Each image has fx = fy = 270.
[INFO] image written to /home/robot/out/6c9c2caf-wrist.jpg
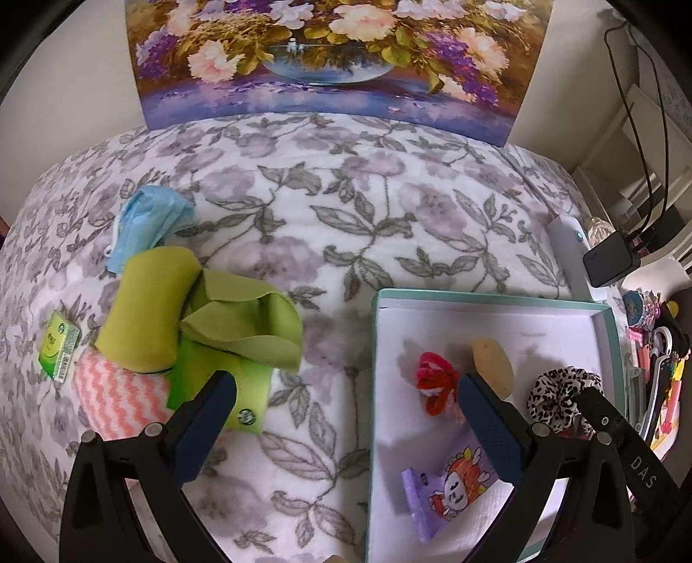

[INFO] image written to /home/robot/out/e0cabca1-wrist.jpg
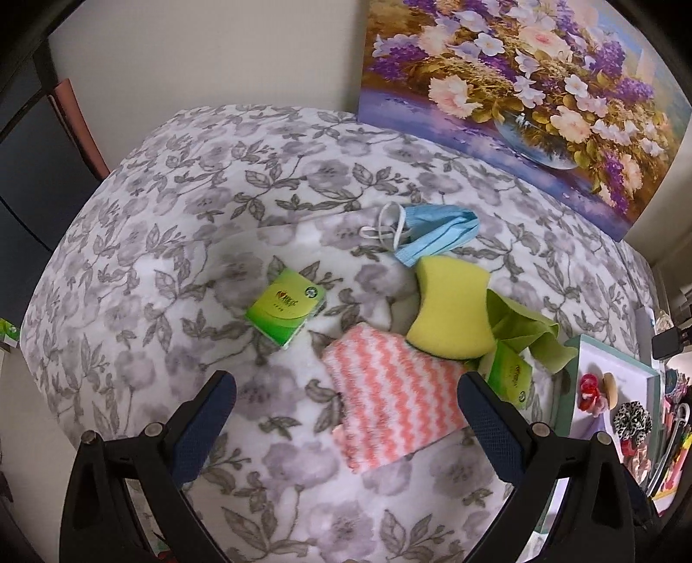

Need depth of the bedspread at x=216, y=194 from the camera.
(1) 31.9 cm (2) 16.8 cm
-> 1
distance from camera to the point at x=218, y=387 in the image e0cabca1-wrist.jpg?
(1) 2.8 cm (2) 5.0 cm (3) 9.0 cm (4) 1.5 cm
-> 3
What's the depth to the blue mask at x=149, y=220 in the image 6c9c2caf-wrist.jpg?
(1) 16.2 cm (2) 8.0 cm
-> 1
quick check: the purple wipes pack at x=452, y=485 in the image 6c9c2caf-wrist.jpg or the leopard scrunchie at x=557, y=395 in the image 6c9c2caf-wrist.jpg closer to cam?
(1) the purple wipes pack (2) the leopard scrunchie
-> 1
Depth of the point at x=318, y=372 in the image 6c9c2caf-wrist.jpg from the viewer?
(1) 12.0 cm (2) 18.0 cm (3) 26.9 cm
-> 2
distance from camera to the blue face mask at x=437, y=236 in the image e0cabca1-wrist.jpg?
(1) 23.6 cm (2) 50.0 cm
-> 1
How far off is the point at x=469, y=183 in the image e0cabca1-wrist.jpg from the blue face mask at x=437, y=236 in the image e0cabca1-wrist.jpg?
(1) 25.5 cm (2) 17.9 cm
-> 2
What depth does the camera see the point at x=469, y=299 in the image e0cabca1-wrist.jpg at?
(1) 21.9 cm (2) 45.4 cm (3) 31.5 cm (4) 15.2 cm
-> 1
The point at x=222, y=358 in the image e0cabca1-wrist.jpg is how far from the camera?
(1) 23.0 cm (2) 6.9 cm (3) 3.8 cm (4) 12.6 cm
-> 1
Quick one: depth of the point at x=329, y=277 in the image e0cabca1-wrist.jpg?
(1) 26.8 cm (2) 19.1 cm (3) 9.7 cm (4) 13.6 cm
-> 1
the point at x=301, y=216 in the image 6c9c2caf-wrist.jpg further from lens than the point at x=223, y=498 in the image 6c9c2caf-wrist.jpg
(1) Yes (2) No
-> 1
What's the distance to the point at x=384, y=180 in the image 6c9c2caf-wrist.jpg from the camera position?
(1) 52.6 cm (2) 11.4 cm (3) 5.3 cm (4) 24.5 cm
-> 4
